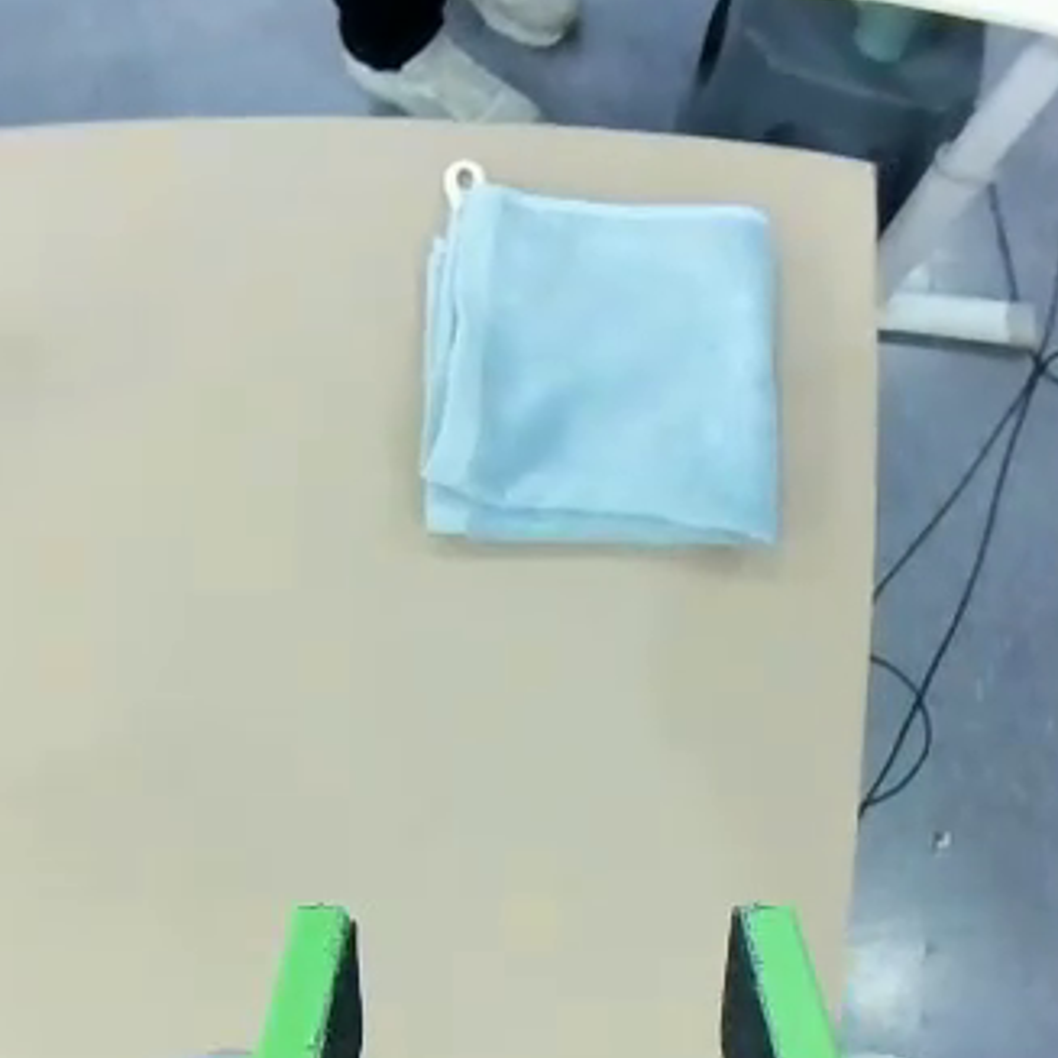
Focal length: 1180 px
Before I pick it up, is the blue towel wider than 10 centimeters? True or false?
True

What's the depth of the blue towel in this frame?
Around 56.3 centimeters

